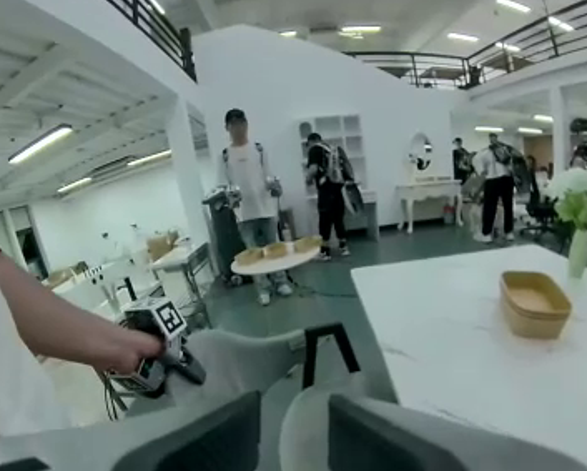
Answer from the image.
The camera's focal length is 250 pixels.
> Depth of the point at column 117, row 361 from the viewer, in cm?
30.1 cm
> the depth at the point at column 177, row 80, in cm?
270.4 cm
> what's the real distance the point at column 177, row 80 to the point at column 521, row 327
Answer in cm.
360.2 cm
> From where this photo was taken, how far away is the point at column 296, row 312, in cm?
195.8 cm
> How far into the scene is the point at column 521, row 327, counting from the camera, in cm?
32.5 cm
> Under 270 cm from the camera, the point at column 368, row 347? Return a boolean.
true
